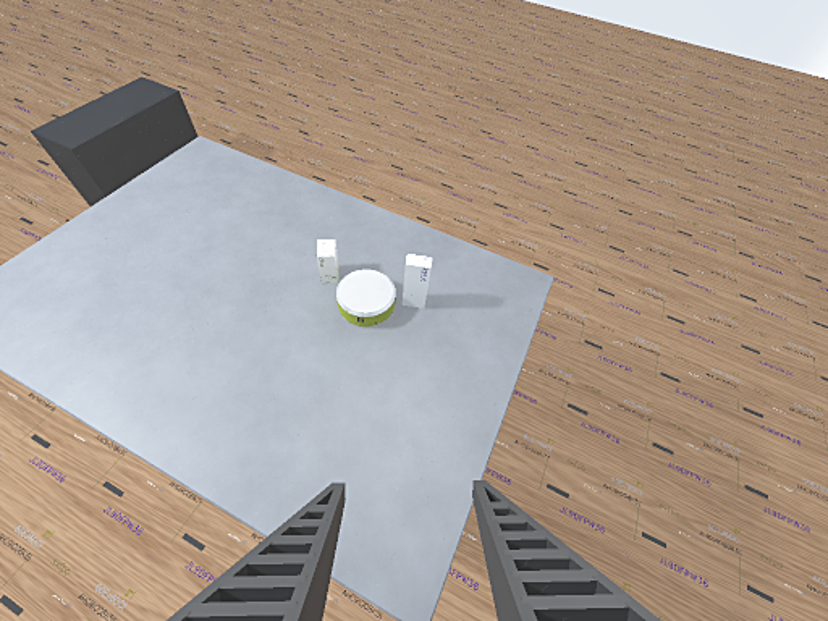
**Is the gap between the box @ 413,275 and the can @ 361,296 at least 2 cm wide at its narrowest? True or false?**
false

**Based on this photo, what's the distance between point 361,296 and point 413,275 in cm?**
8 cm

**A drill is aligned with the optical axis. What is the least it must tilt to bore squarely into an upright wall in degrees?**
56°

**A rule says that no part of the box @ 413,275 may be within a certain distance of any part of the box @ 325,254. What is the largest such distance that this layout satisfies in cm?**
10 cm

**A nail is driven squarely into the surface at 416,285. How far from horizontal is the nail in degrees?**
0°

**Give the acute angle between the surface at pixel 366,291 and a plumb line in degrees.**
90°

